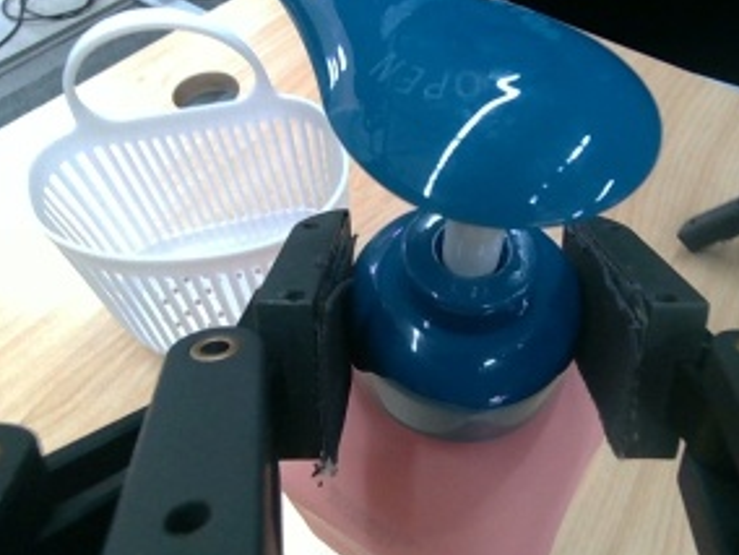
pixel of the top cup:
No top cup in view
point (175, 118) depth (from camera):
278 millimeters
white basket pixel:
(180, 214)
